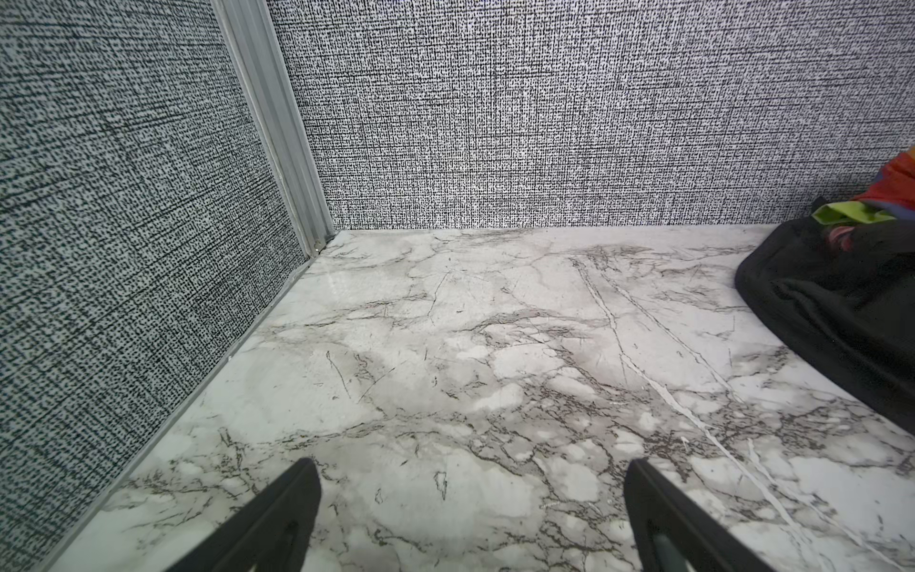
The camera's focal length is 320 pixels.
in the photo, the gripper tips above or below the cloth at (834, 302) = Below.
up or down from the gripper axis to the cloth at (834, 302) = Down.
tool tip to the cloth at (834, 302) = 34 centimetres.
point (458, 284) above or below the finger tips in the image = Above.
